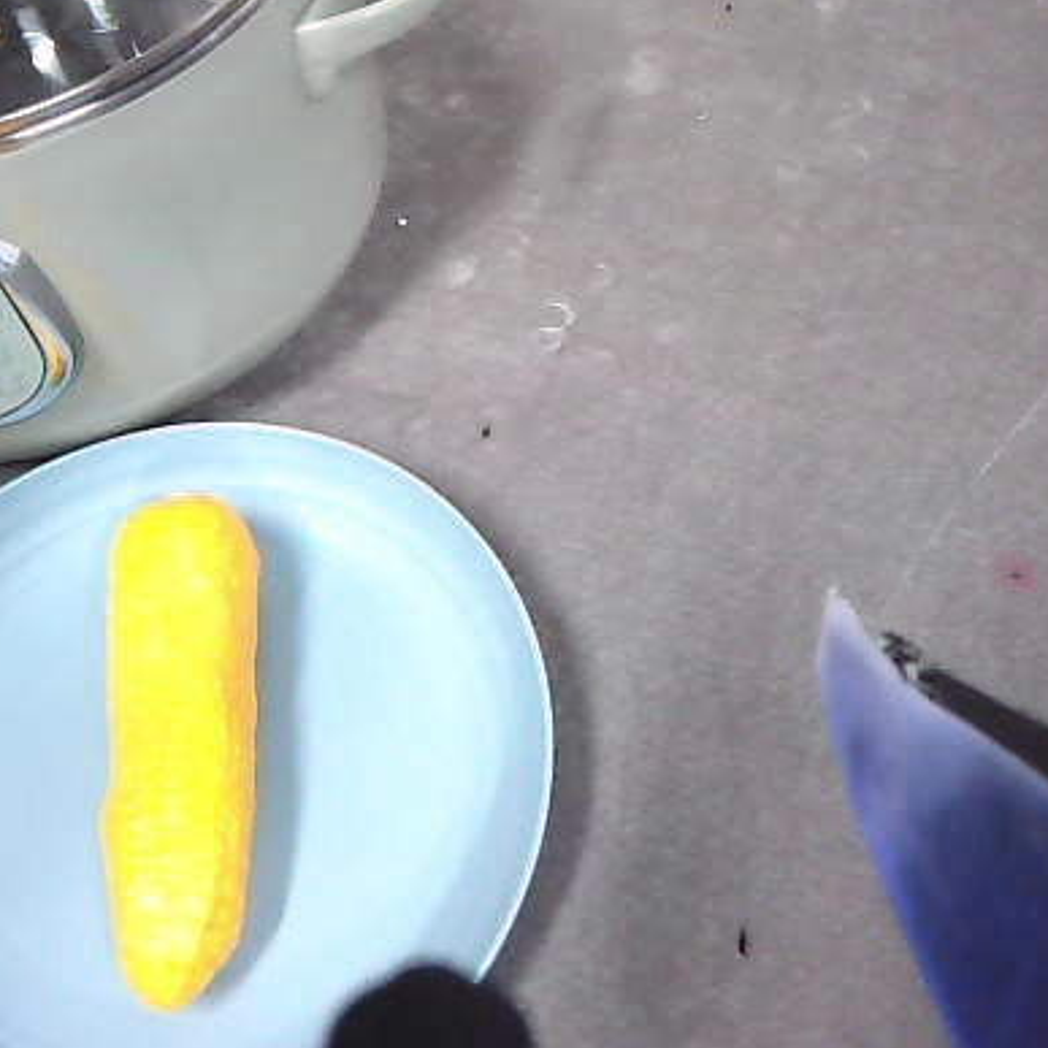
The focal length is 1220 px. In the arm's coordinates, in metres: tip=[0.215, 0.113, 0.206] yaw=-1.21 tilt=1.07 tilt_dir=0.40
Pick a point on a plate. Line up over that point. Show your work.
Plate: at (415, 694)
Spot straight below the gripper: below the picture
Error right in the picture ≈ -0.009 m
Error up in the picture ≈ 0.091 m
Picture right, in the arm's axes = (cos(yaw), sin(yaw)) = (cos(-1.21), sin(-1.21)) = (0.353, -0.936)
Picture up, in the arm's axes = (-sin(yaw), cos(yaw)) = (0.936, 0.353)
Move = error right × picture right + error up × picture up = -0.009 × (0.353, -0.936) + 0.091 × (0.936, 0.353) = (0.082, 0.041) m
Goal = tip + move = (0.215, 0.113) + (0.082, 0.041) = (0.297, 0.154) m
Distance to move = √(0.082² + 0.041²) = 0.092 m
Lined up before moving (within 0.02 m)? 0.092 ≥ 0.02, so no
